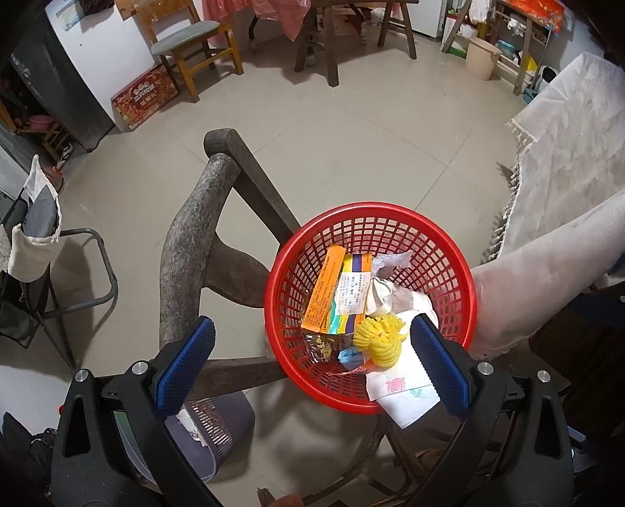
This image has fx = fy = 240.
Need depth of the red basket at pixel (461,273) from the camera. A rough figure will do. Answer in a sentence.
Seen from the camera, the red basket at pixel (461,273) lies at a depth of 0.21 metres.
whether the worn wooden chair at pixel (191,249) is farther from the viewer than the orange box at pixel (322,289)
No.
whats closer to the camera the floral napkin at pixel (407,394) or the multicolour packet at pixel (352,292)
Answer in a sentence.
Between the floral napkin at pixel (407,394) and the multicolour packet at pixel (352,292), the one that comes first in depth is the floral napkin.
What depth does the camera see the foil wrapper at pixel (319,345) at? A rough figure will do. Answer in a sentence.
The range from the camera to the foil wrapper at pixel (319,345) is 0.26 metres.
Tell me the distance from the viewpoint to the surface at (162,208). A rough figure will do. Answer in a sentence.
The distance from the camera to the surface at (162,208) is 0.84 metres.
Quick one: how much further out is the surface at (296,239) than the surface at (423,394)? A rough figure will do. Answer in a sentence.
In this image, the surface at (296,239) is behind the surface at (423,394) by roughly 0.08 metres.
